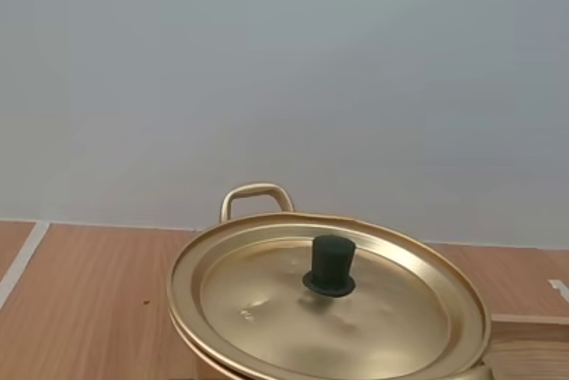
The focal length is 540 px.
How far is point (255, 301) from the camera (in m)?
0.278
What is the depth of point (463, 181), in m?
0.479
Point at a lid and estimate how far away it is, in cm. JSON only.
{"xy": [341, 308], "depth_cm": 27.0}
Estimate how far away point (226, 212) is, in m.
0.354
